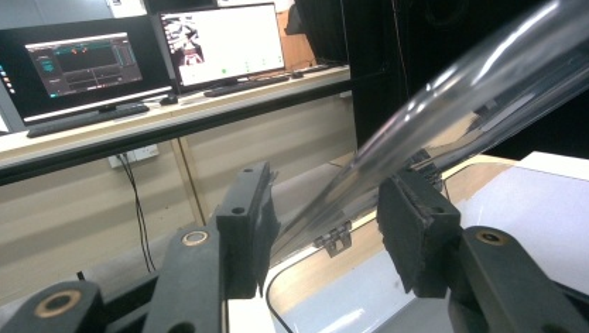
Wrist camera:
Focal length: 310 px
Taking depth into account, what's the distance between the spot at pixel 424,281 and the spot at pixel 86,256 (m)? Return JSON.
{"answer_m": 1.380}
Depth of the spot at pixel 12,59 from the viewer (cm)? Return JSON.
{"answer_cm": 119.3}
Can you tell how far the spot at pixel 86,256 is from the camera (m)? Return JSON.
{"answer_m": 1.147}
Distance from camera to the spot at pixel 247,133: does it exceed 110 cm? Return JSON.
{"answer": true}
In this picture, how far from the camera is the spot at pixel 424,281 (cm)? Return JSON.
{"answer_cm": 7.6}
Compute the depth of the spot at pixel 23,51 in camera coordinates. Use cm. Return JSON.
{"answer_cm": 120.4}
